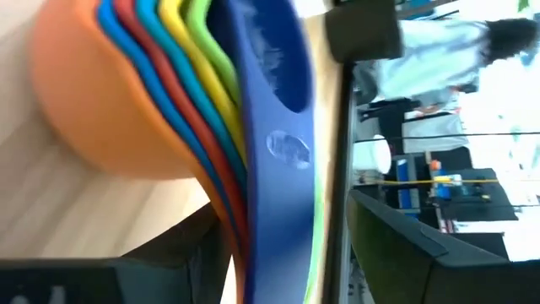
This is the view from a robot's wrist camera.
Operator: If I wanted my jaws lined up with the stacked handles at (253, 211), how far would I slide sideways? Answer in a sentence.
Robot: The horizontal offset in the image from the tool tip to the stacked handles at (253, 211) is 1.4 cm to the left.
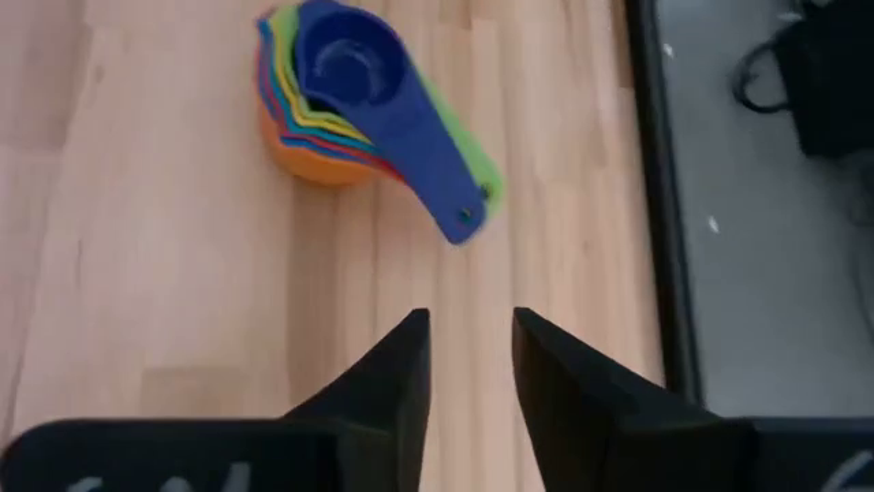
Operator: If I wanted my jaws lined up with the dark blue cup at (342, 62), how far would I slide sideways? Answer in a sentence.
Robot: The horizontal offset in the image from the tool tip to the dark blue cup at (342, 62) is 5.6 cm to the left.
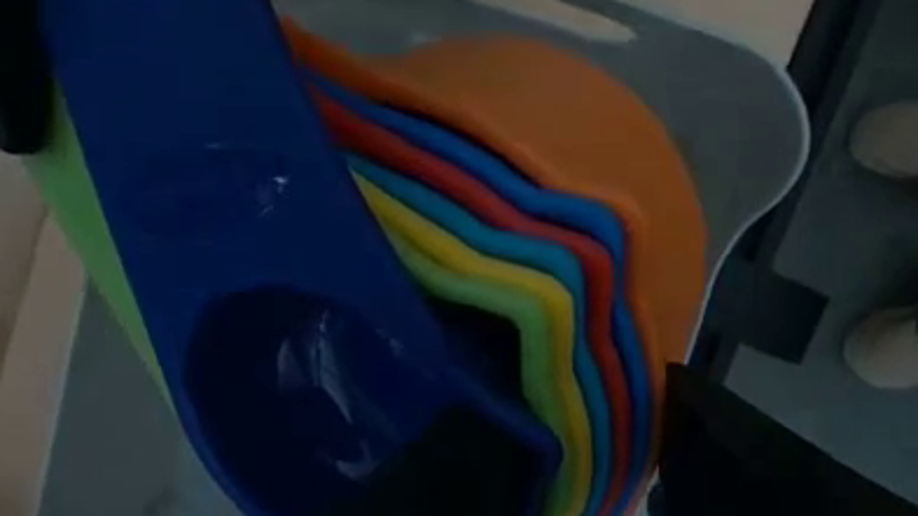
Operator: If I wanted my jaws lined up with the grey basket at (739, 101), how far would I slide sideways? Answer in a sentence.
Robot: The horizontal offset in the image from the tool tip to the grey basket at (739, 101) is 4.2 cm to the right.
